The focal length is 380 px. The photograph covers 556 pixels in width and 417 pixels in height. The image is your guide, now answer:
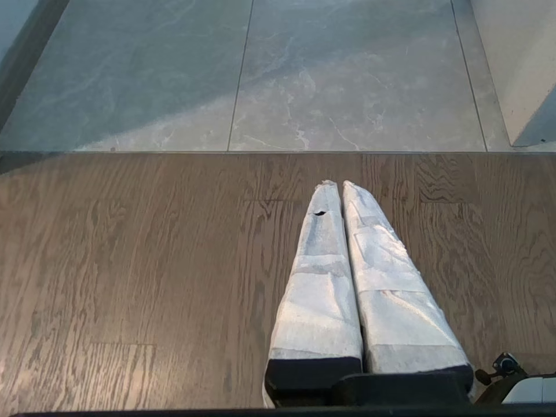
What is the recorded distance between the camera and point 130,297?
0.766 metres

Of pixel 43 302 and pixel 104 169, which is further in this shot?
pixel 104 169

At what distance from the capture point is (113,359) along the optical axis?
0.712 m

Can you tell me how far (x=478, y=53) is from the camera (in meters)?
1.015

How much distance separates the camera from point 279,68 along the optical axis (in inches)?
41.44

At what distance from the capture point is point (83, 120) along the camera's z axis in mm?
1015

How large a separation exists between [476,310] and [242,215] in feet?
1.681

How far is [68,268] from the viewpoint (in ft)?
2.656

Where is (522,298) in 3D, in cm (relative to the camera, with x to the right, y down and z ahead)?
(47.1, 17.4, 68.6)

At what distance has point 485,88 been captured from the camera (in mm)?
951

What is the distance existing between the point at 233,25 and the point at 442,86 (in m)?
0.645

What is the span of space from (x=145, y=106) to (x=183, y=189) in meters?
0.297

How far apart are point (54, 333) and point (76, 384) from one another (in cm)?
11.3

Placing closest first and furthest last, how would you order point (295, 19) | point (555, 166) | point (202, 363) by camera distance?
point (202, 363)
point (555, 166)
point (295, 19)

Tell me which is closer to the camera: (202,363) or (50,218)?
(202,363)

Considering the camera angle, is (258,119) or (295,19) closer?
(258,119)

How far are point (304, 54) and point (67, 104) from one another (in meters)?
0.657

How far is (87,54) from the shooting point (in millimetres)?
1149

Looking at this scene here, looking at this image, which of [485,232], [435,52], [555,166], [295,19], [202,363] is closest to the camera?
[202,363]

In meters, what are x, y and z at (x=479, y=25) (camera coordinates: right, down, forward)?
(0.586, -0.532, 1.056)

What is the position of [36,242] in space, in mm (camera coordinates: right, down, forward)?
(-518, 75, 846)

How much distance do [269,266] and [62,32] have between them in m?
1.020

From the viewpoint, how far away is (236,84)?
103.6 cm
